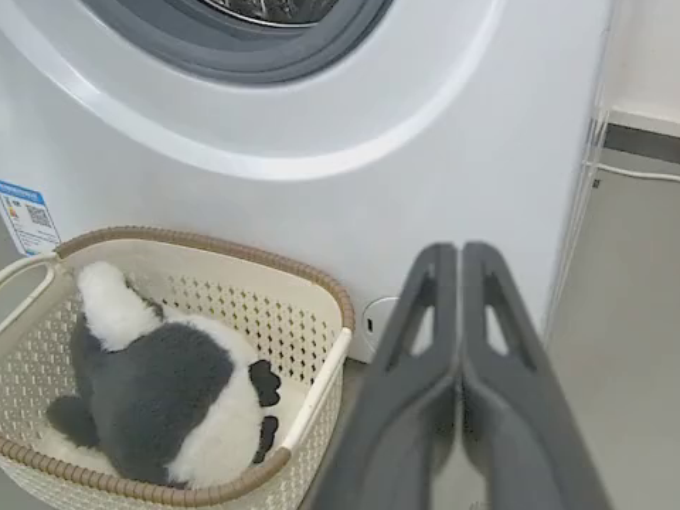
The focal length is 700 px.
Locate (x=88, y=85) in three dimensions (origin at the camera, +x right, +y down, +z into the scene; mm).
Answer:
(-218, -150, 639)

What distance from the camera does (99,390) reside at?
0.626 metres

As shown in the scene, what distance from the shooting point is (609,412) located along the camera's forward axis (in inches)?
26.84

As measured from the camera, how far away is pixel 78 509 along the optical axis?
22.84 inches

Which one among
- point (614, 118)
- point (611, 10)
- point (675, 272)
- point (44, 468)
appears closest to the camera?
point (611, 10)

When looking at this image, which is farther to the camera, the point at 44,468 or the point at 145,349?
the point at 145,349

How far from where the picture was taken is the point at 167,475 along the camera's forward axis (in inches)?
22.65

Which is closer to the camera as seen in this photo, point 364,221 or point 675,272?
point 364,221

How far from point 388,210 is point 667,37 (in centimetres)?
56.8

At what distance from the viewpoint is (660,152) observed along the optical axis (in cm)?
97.2

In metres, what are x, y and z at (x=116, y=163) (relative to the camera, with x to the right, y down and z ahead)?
(-0.202, -0.085, 0.671)

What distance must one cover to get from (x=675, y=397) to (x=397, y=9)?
49.4 cm

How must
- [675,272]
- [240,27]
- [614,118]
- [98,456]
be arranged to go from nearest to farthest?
[240,27]
[98,456]
[675,272]
[614,118]

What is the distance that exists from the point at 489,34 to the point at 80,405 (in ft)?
1.649

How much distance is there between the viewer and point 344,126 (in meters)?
0.542

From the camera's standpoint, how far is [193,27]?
23.01 inches

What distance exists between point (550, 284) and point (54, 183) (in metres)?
0.497

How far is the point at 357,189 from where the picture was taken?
55.5cm

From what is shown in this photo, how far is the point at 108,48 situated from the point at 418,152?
0.288 m

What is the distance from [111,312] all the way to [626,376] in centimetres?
51.0

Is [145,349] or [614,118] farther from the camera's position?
[614,118]

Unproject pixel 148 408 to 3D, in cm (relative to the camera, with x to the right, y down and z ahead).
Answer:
(-15.0, 12.1, 58.7)

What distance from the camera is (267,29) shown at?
0.559 metres
